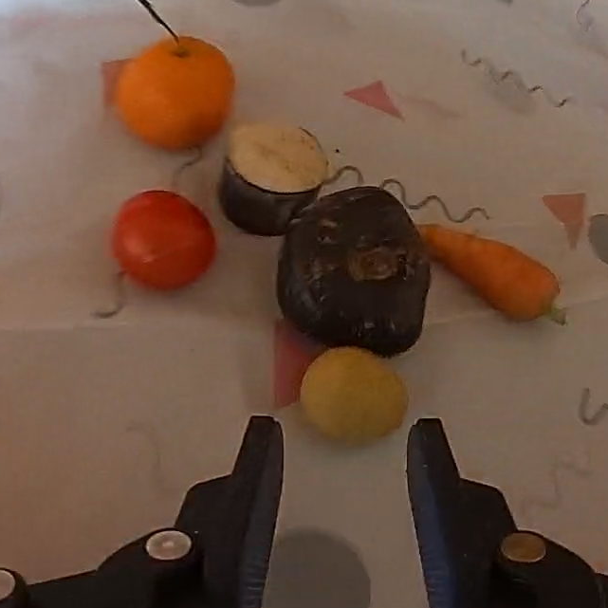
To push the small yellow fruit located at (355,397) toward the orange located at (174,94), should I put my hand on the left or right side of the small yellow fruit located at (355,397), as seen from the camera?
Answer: right
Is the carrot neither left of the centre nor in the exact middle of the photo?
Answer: yes
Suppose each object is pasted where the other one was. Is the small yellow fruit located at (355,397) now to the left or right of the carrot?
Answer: right
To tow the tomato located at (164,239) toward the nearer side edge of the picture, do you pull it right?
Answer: no
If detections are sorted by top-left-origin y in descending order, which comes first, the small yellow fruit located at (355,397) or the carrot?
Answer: the small yellow fruit
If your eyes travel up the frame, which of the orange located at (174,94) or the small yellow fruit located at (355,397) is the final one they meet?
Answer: the orange
